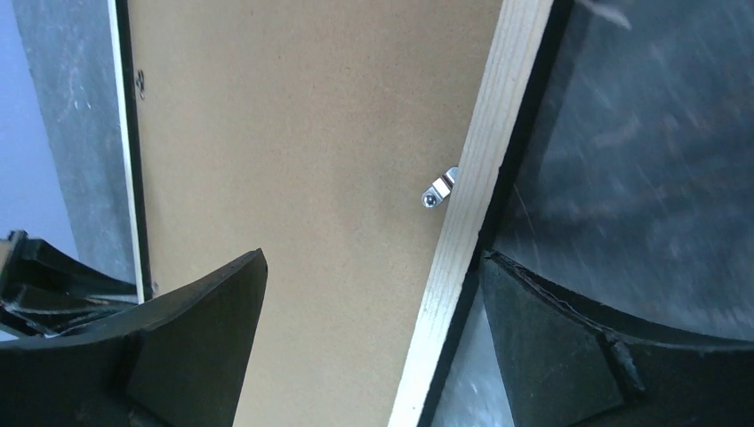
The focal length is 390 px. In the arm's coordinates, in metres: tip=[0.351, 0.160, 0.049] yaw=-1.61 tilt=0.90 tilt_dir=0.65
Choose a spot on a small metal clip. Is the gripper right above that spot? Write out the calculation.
Small metal clip: at (438, 191)
Spot straight below the gripper: (421, 237)
Gap right in the image ≈ 0.009 m
Gap up in the image ≈ 0.022 m
Image right, in the arm's axes = (cos(yaw), sin(yaw)) = (cos(-1.61), sin(-1.61)) = (-0.039, -0.999)
Image up, in the arm's axes = (-sin(yaw), cos(yaw)) = (0.999, -0.039)
Move = gap right × image right + gap up × image up = 0.009 × (-0.039, -0.999) + 0.022 × (0.999, -0.039) = (0.022, -0.010) m
Target = tip + move = (0.351, 0.160) + (0.022, -0.010) = (0.373, 0.150) m
Length of the move = √(0.022² + (-0.010)²) = 0.024 m
Lined up (within 0.02 m)? 0.024 ≥ 0.02, so no
